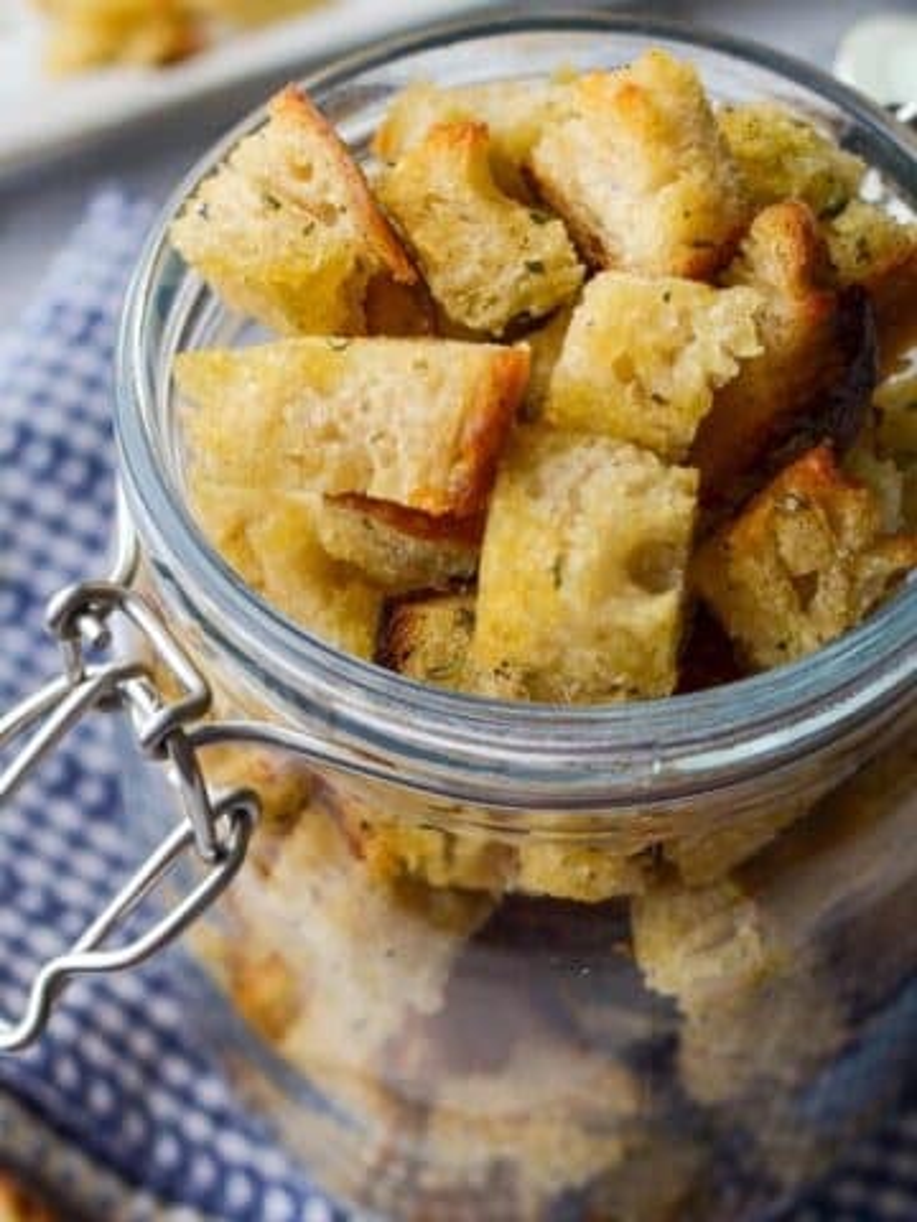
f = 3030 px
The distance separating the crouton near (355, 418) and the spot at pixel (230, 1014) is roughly 11.9 cm.
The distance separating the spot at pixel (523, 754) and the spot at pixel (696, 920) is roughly 3.9 cm.
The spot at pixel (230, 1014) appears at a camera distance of 41.7 cm.
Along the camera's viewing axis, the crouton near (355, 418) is 32.8 cm out.
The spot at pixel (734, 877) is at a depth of 35.5 cm.
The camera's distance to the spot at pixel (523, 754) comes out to 32.3 cm.
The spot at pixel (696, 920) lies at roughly 34.9 cm from the camera.
